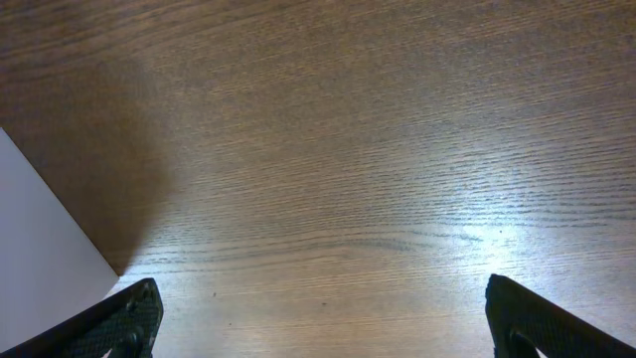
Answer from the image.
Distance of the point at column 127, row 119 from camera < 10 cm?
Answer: no
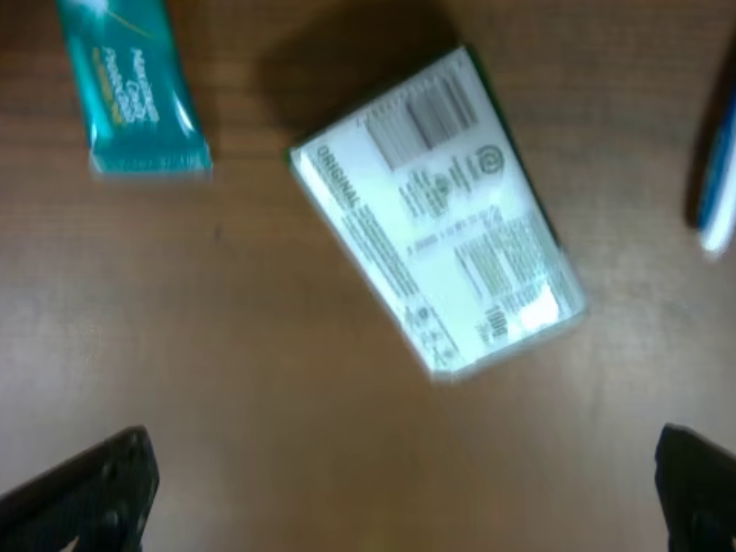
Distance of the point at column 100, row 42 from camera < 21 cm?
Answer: yes
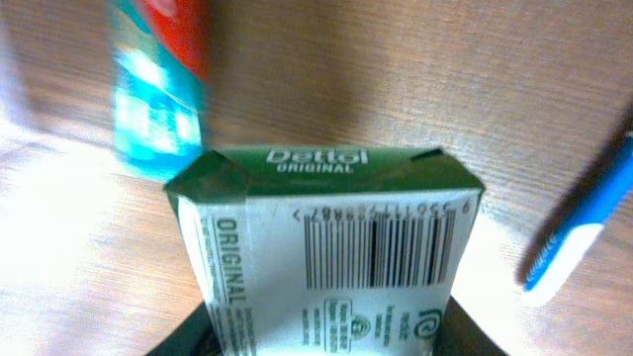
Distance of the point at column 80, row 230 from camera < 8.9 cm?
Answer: no
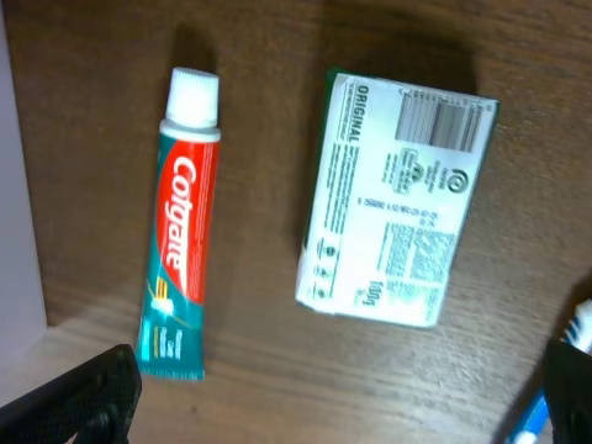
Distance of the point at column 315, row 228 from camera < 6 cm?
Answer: no
